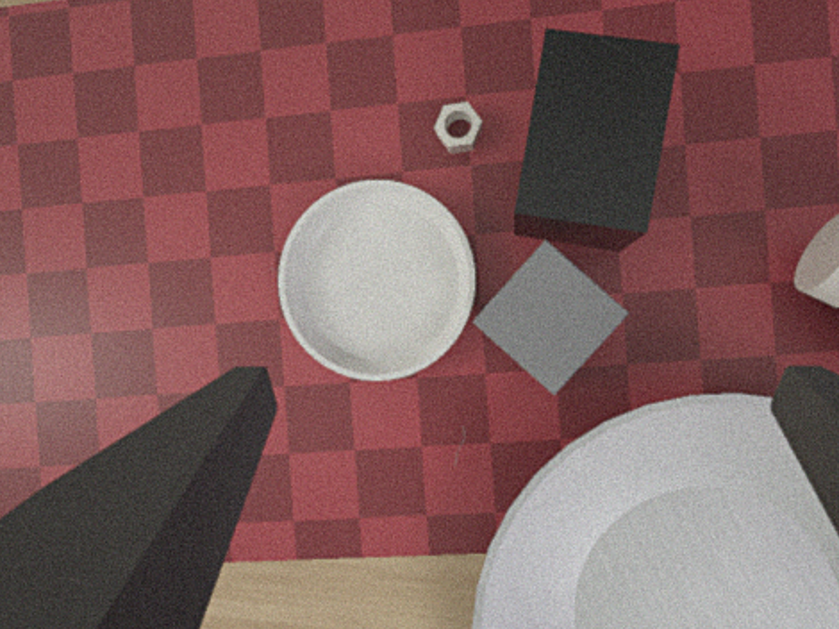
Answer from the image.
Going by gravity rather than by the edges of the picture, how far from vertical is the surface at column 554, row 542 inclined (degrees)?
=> 58
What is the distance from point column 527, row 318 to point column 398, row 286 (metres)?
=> 0.062
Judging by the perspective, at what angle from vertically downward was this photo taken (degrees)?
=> 10
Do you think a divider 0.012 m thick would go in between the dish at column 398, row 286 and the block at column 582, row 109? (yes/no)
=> yes
